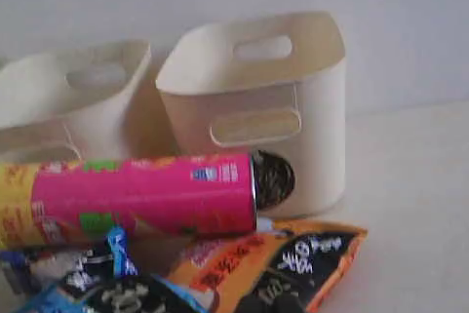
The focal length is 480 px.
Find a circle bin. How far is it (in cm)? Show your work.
Position in the image: (280, 105)
Endpoints: (173, 131), (344, 107)
Apparent span = √((344 − 173)² + (131 − 107)²) = 173 px
Physical span ≈ 15.8 cm
Depth = focal length × physical span / apparent span = 480 × 15.8 / 173 = 43.8 cm
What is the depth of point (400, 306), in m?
0.361
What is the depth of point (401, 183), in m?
0.501
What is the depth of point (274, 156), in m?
0.437
